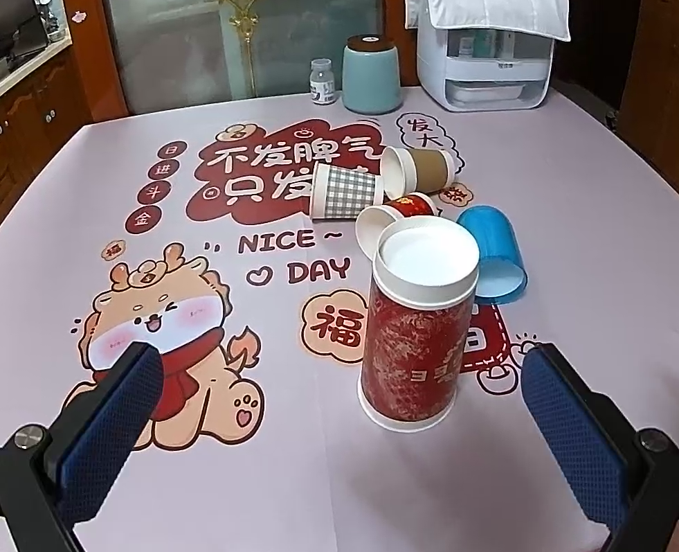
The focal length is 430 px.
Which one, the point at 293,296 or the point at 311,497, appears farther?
the point at 293,296

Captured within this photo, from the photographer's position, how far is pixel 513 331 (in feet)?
1.354

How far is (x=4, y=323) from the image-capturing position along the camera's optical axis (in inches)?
16.78

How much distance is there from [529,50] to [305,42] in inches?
19.03

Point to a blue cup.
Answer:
[493, 253]

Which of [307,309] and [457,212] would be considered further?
[457,212]

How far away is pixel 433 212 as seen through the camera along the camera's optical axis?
48.2 centimetres

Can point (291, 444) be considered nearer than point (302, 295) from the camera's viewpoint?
Yes

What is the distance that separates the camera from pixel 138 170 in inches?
26.16

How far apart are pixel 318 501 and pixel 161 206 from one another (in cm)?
46.8

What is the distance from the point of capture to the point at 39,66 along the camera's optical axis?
5.003 ft

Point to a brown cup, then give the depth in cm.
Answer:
(420,171), 53.3 cm

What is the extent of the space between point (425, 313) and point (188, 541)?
25.8 centimetres

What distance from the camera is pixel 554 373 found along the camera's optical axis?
3.82 inches

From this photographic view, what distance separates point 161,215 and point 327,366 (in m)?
0.346

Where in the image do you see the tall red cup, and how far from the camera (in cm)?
[420, 322], 25.1 cm

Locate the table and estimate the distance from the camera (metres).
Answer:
[583,187], 0.584 metres

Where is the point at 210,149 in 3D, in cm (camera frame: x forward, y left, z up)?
(70.1, 22.7, 21.8)

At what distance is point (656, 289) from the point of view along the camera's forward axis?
432 millimetres

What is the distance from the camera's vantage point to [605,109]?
8.275 ft

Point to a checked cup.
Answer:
(345, 192)

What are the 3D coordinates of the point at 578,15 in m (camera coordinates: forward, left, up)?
(2.537, -1.946, 2.016)
